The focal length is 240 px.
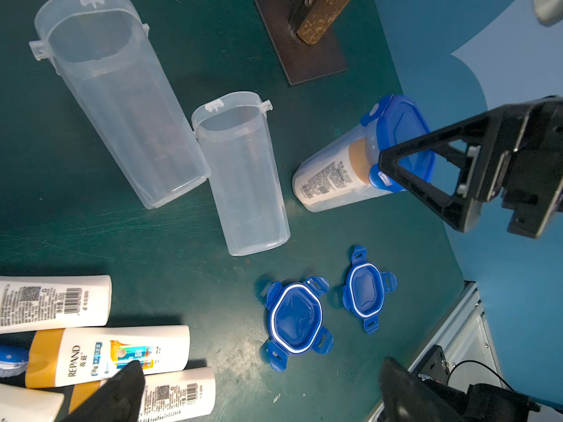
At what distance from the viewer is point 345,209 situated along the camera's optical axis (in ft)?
1.277

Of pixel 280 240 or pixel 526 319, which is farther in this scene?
pixel 526 319

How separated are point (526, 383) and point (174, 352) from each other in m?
0.780

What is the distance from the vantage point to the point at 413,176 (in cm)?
19.0

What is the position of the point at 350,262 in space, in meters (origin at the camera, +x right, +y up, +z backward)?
(0.107, -0.079, -0.379)

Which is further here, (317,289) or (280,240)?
(317,289)

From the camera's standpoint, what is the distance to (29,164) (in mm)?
185

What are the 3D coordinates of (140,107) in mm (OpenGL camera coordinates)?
(-112, 76, -183)

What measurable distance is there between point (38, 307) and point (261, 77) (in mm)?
332

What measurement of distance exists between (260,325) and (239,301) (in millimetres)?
40

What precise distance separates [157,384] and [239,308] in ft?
0.342

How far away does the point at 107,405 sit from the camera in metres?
0.061

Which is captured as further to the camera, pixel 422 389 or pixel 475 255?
pixel 475 255

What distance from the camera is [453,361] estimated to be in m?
0.487

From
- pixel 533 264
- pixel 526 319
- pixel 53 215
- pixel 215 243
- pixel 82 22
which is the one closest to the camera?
pixel 82 22

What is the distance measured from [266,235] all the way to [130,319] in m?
0.150

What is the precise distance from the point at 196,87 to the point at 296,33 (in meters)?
0.190

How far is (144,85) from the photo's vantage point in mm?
186

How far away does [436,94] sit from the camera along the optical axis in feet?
1.675

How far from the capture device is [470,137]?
6.27 inches

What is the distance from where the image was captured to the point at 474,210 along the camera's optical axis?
6.20 inches

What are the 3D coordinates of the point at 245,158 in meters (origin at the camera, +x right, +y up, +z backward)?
(-0.036, 0.046, -0.230)

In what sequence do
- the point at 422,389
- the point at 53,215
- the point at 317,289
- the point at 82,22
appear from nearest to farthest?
the point at 422,389 < the point at 82,22 < the point at 53,215 < the point at 317,289
